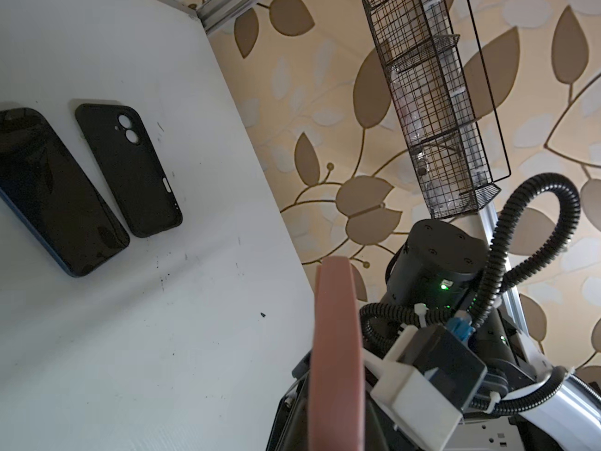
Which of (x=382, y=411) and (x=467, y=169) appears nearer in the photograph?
(x=382, y=411)

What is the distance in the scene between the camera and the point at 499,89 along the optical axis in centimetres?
53.9

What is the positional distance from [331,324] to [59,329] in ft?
1.061

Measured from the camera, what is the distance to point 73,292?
1.047 feet

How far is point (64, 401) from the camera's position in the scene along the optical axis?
0.285 metres

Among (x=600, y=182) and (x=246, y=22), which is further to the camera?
(x=246, y=22)

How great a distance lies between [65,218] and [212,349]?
0.724 feet

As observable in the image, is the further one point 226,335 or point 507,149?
point 507,149

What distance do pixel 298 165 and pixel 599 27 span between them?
0.585m

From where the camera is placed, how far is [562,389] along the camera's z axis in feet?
0.956

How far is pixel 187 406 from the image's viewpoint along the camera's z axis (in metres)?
0.375

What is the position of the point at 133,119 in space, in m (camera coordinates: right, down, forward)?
(-0.211, -0.126, 0.433)

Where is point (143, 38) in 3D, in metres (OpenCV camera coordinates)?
(-0.230, -0.258, 0.506)

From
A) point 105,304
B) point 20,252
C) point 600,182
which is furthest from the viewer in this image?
point 600,182

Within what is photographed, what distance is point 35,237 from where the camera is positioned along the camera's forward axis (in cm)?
30.9

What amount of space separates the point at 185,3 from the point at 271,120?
24.6 cm

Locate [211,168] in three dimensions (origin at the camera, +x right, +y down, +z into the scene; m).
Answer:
(-0.145, -0.087, 0.545)

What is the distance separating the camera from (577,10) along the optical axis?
1.559 ft

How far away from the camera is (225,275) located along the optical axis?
496 millimetres

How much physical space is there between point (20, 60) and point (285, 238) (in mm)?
448

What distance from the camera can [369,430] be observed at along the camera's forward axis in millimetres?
72

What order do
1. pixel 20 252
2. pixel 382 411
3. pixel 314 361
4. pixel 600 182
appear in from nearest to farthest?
pixel 314 361 < pixel 382 411 < pixel 20 252 < pixel 600 182

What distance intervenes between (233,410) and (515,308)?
0.572 m
